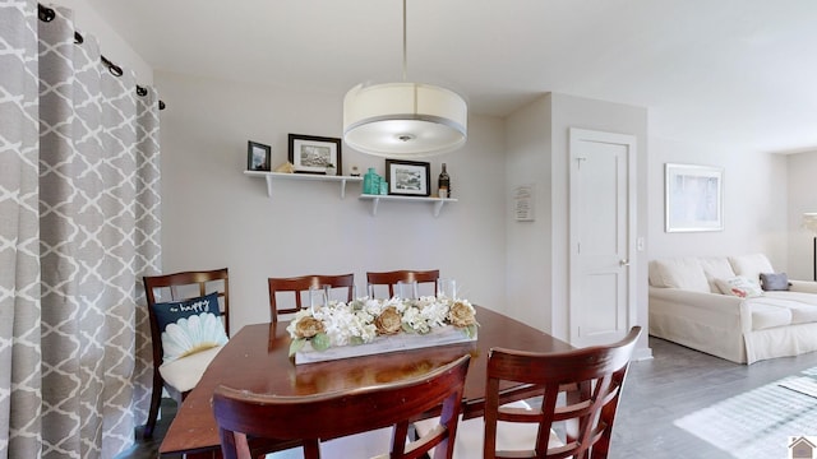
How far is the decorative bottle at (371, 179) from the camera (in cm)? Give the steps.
Endpoints: (371, 167), (371, 194)
True size ~ 23.1 cm
Size in pixels = 194 - 167 = 27 px
Focal length ~ 340 px
Distance from the camera = focal length * true size / size in pixels = 340 * 23.1 / 27 = 290.9 cm
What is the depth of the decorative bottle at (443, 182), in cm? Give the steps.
Endpoints: (444, 163), (444, 198)
True size ~ 32.8 cm
Size in pixels = 198 - 163 = 35 px
Distance from the camera = focal length * true size / size in pixels = 340 * 32.8 / 35 = 318.6 cm
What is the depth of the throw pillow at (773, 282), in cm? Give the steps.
Endpoints: (760, 283), (790, 283)
True size ~ 37.7 cm
Size in pixels = 790 - 760 = 30 px
Distance from the camera = focal length * true size / size in pixels = 340 * 37.7 / 30 = 427.3 cm
